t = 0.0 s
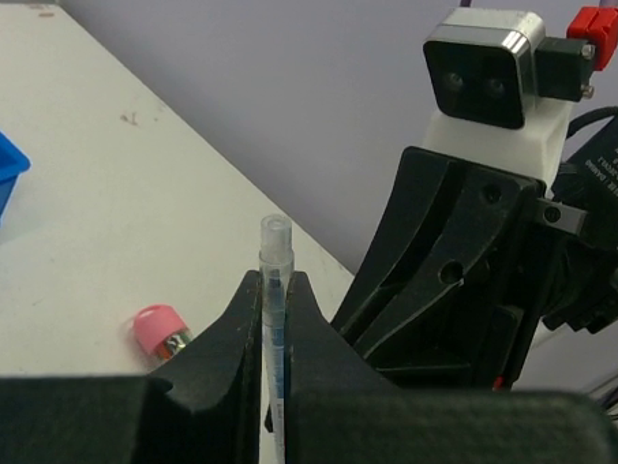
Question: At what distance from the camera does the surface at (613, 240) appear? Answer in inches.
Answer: Its depth is about 9.9in.

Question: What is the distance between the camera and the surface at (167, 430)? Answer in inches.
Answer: About 1.6in.

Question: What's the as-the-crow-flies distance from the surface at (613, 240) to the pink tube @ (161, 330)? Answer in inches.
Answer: Best guess: 14.5in.

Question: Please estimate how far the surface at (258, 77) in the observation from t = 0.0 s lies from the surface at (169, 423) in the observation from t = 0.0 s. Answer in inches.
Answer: Around 31.3in, point to point.

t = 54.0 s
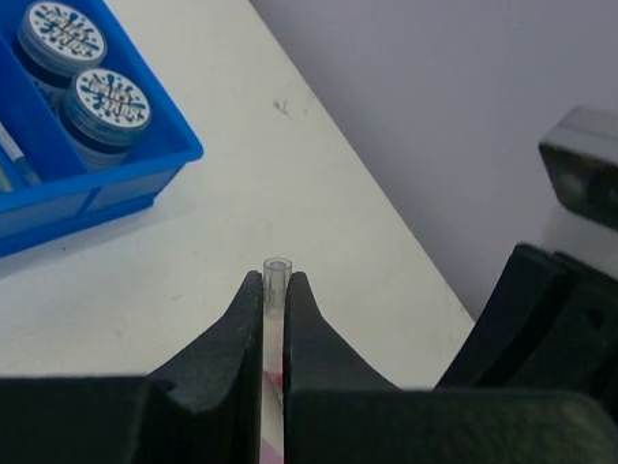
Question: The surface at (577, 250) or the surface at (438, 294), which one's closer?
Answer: the surface at (577, 250)

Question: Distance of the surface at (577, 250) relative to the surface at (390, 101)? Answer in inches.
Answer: 23.1in

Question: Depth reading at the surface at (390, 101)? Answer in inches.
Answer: About 30.1in.

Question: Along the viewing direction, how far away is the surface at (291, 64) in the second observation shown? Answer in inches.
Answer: Estimated at 30.7in.

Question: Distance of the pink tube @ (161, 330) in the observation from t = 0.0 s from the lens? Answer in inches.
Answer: That's 18.8in.

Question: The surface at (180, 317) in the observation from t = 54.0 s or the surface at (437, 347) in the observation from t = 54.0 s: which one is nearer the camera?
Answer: I'd say the surface at (180, 317) in the observation from t = 54.0 s.

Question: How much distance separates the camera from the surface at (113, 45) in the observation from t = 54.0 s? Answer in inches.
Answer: Its depth is about 17.1in.

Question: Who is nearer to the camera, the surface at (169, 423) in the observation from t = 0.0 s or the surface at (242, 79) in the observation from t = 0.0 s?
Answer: That would be the surface at (169, 423) in the observation from t = 0.0 s.

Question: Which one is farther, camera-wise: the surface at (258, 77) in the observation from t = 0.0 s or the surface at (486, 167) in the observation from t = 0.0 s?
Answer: The surface at (258, 77) in the observation from t = 0.0 s sits farther back.

